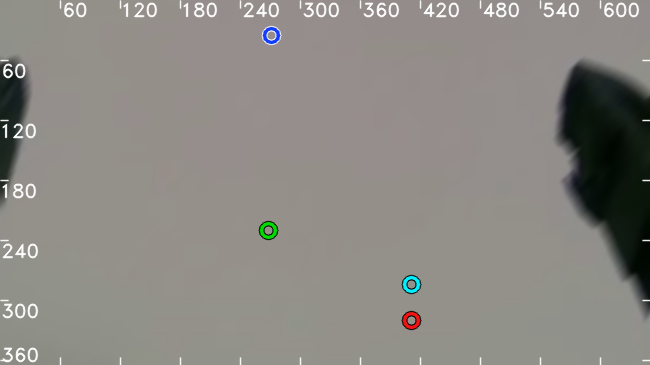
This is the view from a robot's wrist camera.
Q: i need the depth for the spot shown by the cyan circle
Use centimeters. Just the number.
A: 34.5
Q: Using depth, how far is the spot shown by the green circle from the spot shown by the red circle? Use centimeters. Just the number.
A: 8.0
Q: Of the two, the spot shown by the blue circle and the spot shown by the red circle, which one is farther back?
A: spot shown by the blue circle
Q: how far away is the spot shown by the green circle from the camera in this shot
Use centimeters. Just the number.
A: 35.6
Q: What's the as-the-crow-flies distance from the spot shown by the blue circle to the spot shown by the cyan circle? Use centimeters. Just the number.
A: 19.1
